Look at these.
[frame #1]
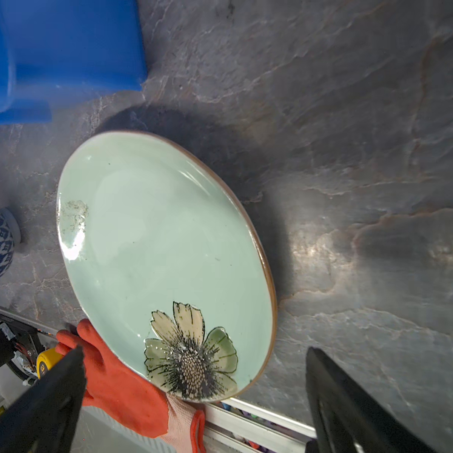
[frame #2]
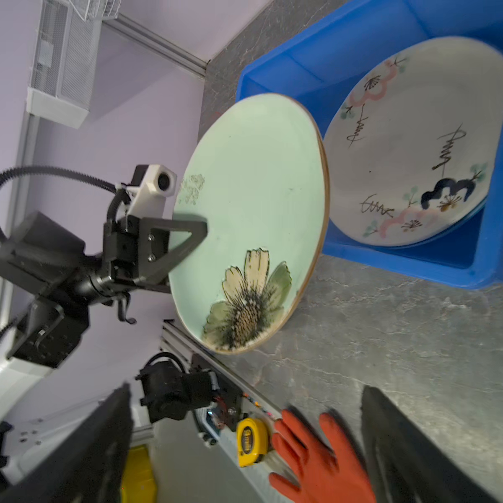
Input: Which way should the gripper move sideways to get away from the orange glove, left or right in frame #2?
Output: left
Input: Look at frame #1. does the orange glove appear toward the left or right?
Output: left
